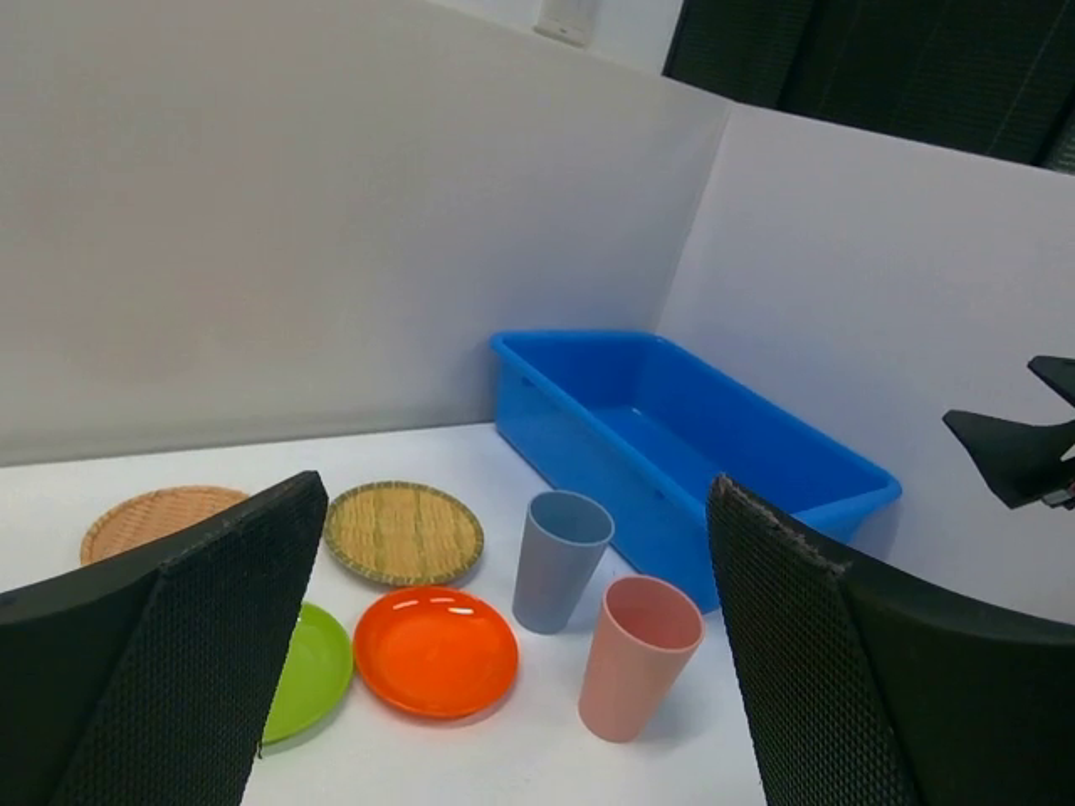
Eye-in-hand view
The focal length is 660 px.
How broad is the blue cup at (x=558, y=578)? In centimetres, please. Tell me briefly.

7 cm or so.

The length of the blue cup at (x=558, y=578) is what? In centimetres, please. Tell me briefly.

I make the blue cup at (x=558, y=578) about 14 cm.

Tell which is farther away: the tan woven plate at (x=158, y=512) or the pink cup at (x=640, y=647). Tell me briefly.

The tan woven plate is further away.

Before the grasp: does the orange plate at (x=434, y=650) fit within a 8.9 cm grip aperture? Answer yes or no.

No.

